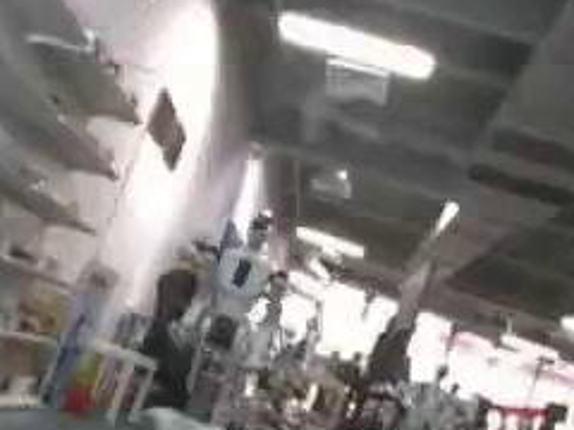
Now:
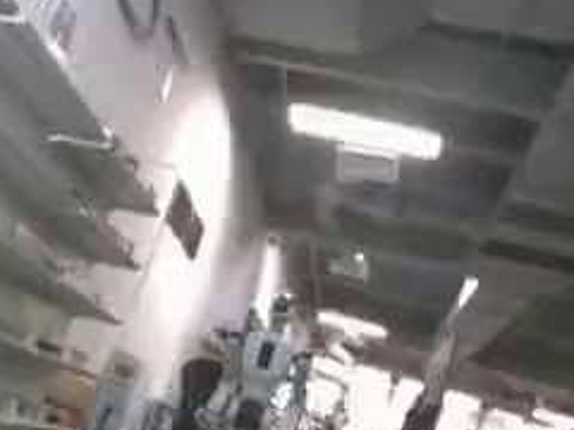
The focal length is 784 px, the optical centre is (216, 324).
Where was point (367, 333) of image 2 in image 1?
[344, 251]
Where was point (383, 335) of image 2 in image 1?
[361, 254]
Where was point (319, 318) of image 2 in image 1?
[298, 233]
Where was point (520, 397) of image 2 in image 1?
[490, 322]
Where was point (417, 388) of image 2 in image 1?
[391, 309]
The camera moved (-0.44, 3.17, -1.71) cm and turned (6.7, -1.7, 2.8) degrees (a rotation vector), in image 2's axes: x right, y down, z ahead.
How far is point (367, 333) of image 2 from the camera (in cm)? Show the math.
Match in image 1: (344, 251)
Lens distortion: small
Without the rotation = (344, 251) rotated by (-6.7, 1.7, -2.8) degrees = (366, 336)
Disparity in y = 336 - 333 = 3 px, too small to triangulate
Estimated depth ~ 566.3 cm
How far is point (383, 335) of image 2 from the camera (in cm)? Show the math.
Match in image 1: (361, 254)
Lens distortion: small
Without the rotation = (361, 254) rotated by (-6.7, 1.7, -2.8) degrees = (383, 338)
Disparity in y = 338 - 335 = 3 px, too small to triangulate
Estimated depth ~ 565.0 cm
